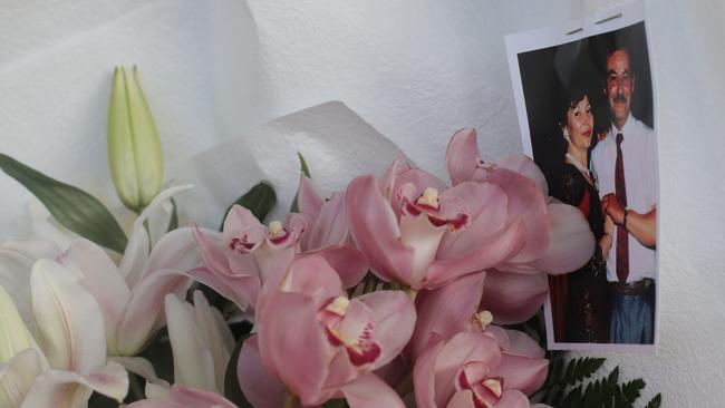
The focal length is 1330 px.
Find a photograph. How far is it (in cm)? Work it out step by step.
Location: (595, 176)
Edge pixels: (578, 29), (618, 350)
Apparent span = sqrt((618 - 578)^2 + (350 - 29)^2) = 323 px
Actual span ≈ 14.7 cm
Distance from the camera = focal length * actual span / apparent span = 1330 * 14.7 / 323 = 60.5 cm
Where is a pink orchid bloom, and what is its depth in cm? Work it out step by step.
Location: (540, 223)
Edge pixels: (471, 129), (544, 297)
Apparent span = sqrt((544 - 471)^2 + (297 - 129)^2) = 183 px
Actual span ≈ 8.3 cm
Distance from the camera = focal length * actual span / apparent span = 1330 * 8.3 / 183 = 60.3 cm
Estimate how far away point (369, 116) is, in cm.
67.7
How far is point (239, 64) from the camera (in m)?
0.691
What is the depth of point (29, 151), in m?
0.698
